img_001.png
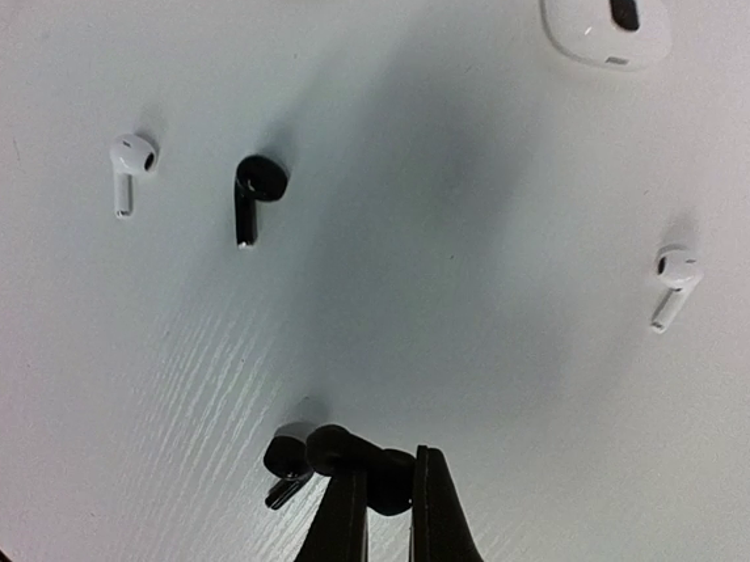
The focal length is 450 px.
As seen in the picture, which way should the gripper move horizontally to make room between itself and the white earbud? Left
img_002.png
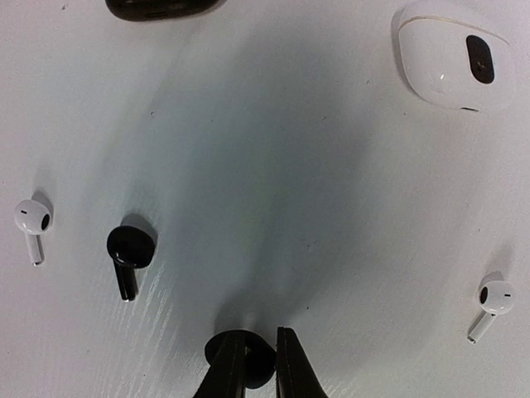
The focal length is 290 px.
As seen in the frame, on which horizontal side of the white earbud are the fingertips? Right
